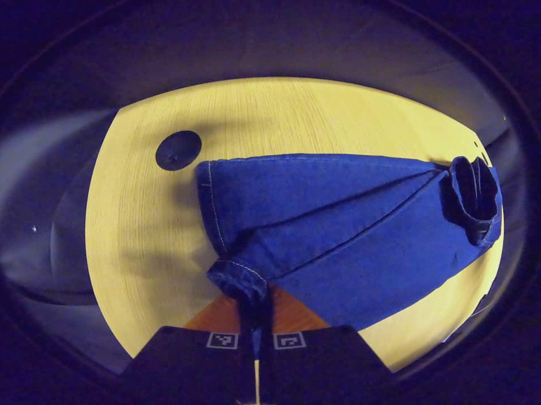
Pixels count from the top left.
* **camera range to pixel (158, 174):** 15 centimeters
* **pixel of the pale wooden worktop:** (145, 225)
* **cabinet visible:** nope
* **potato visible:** nope
